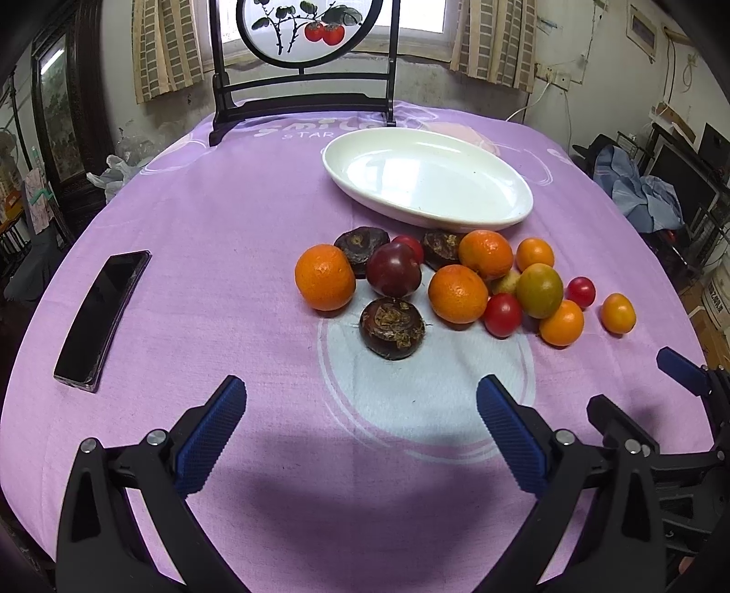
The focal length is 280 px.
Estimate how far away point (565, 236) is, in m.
0.274
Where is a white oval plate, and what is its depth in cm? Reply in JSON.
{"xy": [511, 219], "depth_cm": 23.0}
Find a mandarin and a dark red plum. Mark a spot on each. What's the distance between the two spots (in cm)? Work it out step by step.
Mandarin: at (325, 277), depth: about 17.5 cm
Dark red plum: at (393, 269), depth: about 18.3 cm
Gap across the image: about 4.4 cm
Depth gap = 18.3 - 17.5 = 0.8 cm
Total distance = sqrt(gap across the image^2 + depth gap^2) = sqrt(4.4^2 + 0.8^2) = 4.5 cm
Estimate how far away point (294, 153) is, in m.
0.365
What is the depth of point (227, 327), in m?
0.189
